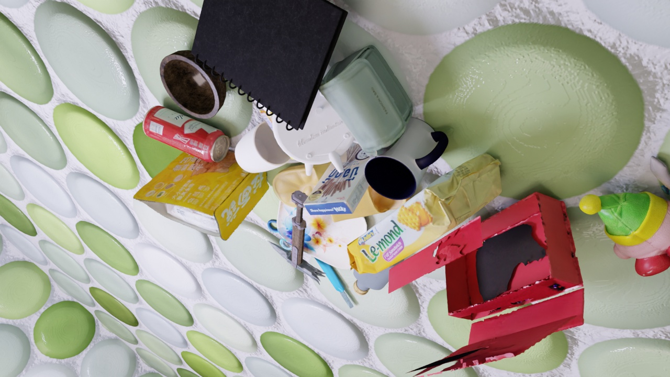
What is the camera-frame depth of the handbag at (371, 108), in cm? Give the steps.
Edge pixels: (340, 61), (397, 140)
Real size parallel to the image plane ≈ 13.3 cm
Size in pixels = √((397 − 340)² + (140 − 61)²) = 97 px
Focal length ≈ 480 px
Distance = focal length × real size ÷ size in pixels = 480 × 13.3 ÷ 97 = 65.8 cm
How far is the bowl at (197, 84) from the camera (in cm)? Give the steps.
Edge pixels: (162, 60), (219, 109)
Real size parallel to the image plane ≈ 13.0 cm
Size in pixels = √((219 − 162)² + (109 − 60)²) = 75 px
Distance = focal length × real size ÷ size in pixels = 480 × 13.0 ÷ 75 = 83.2 cm
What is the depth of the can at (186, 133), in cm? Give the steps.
Edge pixels: (145, 117), (228, 151)
Real size parallel to the image plane ≈ 17.6 cm
Size in pixels = √((228 − 145)² + (151 − 117)²) = 90 px
Distance = focal length × real size ÷ size in pixels = 480 × 17.6 ÷ 90 = 93.9 cm
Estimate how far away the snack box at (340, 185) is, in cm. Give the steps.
Edge pixels: (357, 144), (309, 214)
Real size parallel to the image plane ≈ 13.0 cm
Size in pixels = √((357 − 309)² + (214 − 144)²) = 85 px
Distance = focal length × real size ÷ size in pixels = 480 × 13.0 ÷ 85 = 73.4 cm
